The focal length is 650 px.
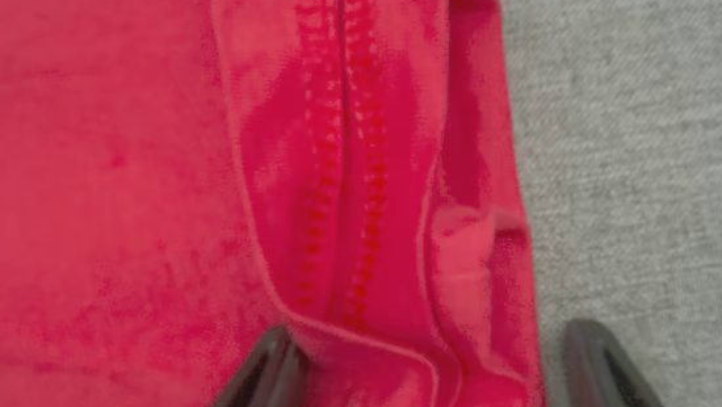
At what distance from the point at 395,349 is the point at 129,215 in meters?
0.050

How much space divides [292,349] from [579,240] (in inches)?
1.82

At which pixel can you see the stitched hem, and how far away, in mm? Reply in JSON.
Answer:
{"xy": [357, 80], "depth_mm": 95}

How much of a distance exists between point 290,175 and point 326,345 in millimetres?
24

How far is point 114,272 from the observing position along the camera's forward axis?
4.12 inches

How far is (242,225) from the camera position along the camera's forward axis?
103mm

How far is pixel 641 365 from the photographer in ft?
0.295

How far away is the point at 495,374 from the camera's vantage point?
8.6 centimetres

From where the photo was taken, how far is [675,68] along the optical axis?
4.03 inches

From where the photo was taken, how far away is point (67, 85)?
116 mm

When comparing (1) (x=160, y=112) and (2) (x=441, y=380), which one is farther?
(1) (x=160, y=112)

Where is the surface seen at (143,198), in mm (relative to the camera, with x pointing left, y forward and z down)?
(35, 107, -1)

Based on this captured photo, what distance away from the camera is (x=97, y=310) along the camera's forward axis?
0.104 metres

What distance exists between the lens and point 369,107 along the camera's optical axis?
0.094 meters

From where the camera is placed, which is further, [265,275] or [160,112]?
[160,112]

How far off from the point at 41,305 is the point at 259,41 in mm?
54

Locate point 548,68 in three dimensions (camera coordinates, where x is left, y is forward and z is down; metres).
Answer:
(-0.031, 0.106, -0.022)

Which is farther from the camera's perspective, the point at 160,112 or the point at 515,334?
the point at 160,112
